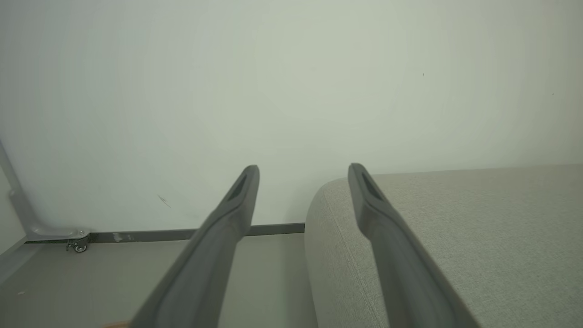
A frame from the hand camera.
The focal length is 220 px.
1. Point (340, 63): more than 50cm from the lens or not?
Yep
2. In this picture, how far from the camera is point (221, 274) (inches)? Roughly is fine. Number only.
3
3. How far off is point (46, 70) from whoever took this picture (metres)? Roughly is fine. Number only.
0.61
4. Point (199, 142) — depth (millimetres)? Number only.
729
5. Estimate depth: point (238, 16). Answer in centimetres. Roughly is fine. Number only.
58
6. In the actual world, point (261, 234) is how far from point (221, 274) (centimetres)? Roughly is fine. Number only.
87
